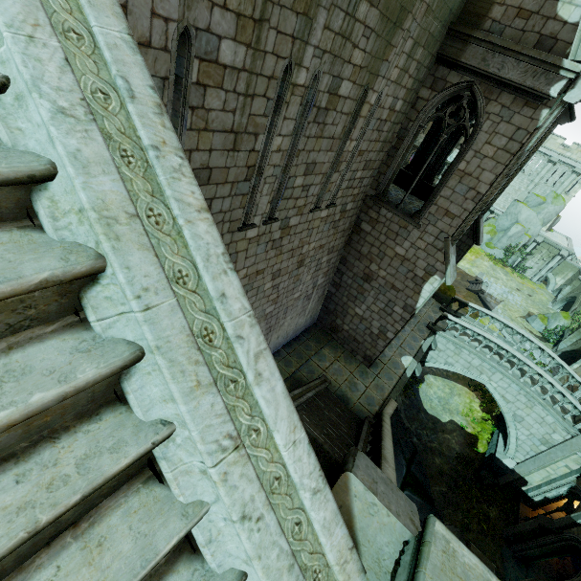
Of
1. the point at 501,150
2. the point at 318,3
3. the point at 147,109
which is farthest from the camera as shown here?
the point at 501,150

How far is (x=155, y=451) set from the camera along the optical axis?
1308mm

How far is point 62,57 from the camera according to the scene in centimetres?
121

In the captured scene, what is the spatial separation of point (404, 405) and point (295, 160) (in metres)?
20.6

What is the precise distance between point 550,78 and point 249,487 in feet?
39.2

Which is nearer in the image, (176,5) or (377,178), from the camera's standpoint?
(176,5)

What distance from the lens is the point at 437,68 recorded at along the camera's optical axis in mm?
9902

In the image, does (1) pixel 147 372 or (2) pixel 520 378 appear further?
(2) pixel 520 378

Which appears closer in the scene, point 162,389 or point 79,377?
point 79,377

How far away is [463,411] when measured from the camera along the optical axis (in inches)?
940

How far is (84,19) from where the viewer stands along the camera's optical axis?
1.34 m

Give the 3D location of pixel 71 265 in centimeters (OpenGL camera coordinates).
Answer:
(-83, 9, -115)

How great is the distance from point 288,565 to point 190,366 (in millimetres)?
1043

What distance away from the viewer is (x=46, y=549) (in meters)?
1.09

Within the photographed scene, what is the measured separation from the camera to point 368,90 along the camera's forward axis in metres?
8.05

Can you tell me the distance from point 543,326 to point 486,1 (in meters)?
36.9

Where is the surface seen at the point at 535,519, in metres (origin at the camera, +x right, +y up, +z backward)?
(13.09, -12.23, -16.61)

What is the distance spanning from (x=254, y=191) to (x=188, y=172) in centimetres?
601

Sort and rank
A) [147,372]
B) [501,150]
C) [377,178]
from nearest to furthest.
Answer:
[147,372] → [501,150] → [377,178]

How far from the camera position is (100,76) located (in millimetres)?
1338

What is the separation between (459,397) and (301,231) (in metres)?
22.4

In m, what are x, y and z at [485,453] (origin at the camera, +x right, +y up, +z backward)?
(13.46, -11.23, -21.38)

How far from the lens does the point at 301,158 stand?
7.72 meters
